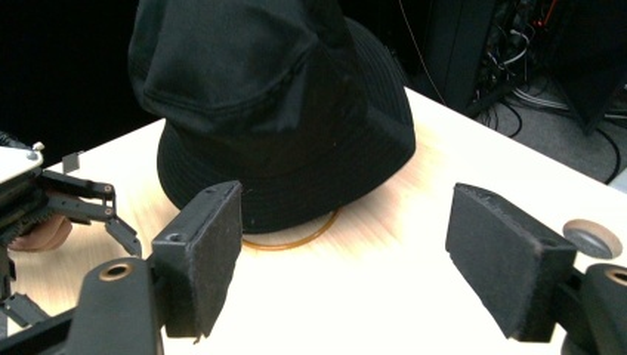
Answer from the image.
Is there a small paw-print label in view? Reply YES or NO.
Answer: NO
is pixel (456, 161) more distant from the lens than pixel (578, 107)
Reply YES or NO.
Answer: NO
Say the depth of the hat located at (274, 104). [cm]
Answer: Approximately 21.8 centimeters
